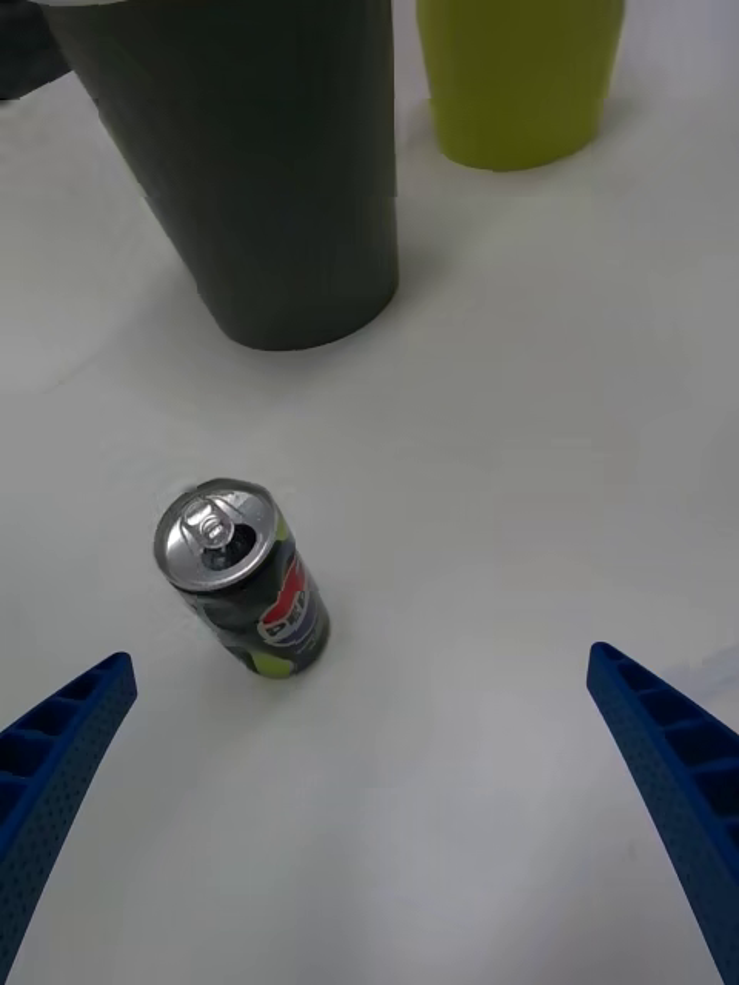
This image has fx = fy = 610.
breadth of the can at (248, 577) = 0.049m
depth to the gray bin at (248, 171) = 0.339m
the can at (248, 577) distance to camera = 0.232m
